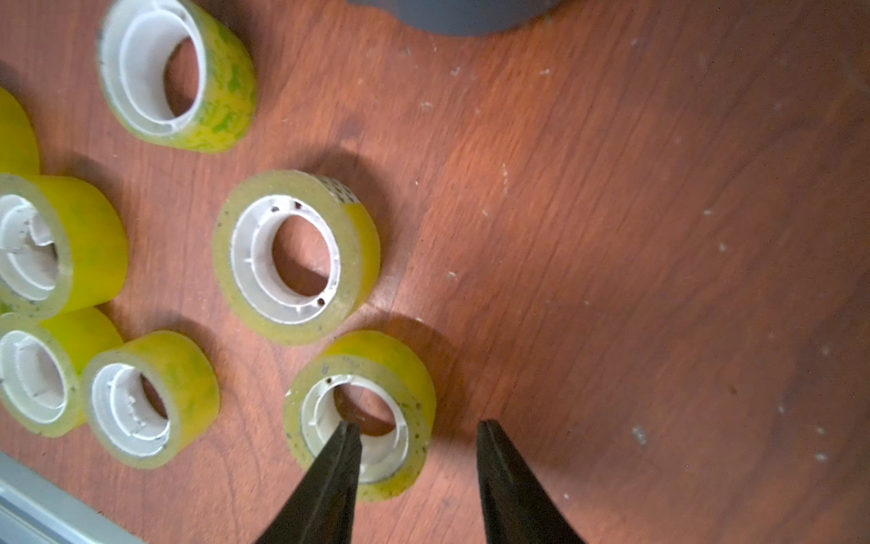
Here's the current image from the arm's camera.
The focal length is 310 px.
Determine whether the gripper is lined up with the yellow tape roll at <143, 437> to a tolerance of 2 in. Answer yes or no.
No
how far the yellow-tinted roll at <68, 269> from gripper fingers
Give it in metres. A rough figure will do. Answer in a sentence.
Measured from the fingertips, the yellow-tinted roll at <68, 269> is 0.13 m away.
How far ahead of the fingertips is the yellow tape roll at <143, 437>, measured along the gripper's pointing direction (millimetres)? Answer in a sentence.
The forward offset of the yellow tape roll at <143, 437> from the gripper's fingertips along the approach axis is 14 mm.
